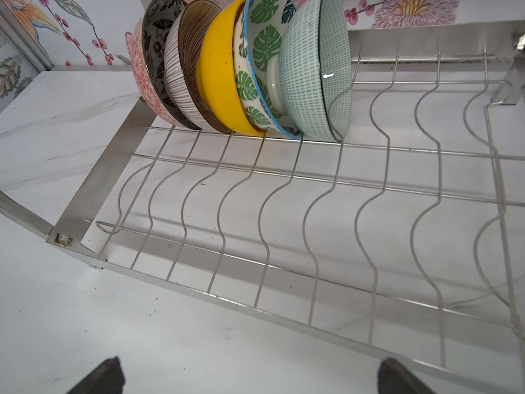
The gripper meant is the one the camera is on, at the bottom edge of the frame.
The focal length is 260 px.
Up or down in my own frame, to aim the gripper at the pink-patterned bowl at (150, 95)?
Up

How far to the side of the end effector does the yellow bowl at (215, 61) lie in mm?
Left by 28 millimeters

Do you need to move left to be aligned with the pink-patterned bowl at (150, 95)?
Yes

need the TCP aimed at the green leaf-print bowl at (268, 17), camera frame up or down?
Up

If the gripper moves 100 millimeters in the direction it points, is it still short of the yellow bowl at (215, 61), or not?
Yes

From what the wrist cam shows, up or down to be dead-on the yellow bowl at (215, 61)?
Up

